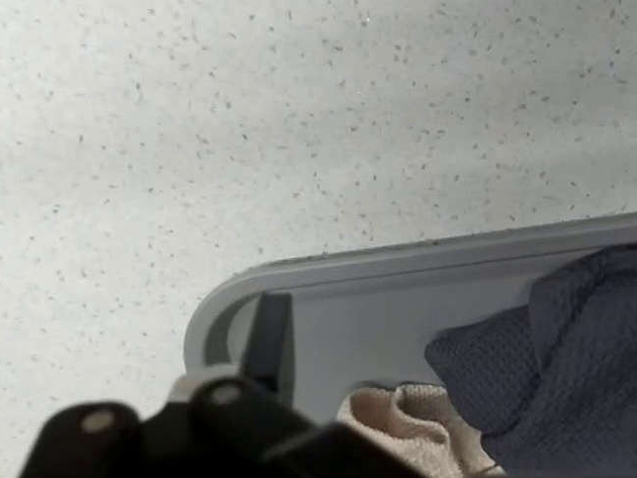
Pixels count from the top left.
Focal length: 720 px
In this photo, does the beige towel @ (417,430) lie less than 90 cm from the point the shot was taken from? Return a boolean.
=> true
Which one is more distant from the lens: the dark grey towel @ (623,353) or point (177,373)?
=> In this photo, of the dark grey towel @ (623,353) and point (177,373), the more distant one is point (177,373).
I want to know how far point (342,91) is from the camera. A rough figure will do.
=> The distance between the lens and point (342,91) is 33 cm.
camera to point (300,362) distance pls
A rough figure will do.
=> The photo places point (300,362) at a depth of 40 cm.
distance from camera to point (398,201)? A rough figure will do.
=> From where the picture was taken, point (398,201) is about 35 cm away.
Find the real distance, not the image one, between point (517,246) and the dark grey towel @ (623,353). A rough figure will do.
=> The estimated distance from the dark grey towel @ (623,353) to point (517,246) is 7 cm.
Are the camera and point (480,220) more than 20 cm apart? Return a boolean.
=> true
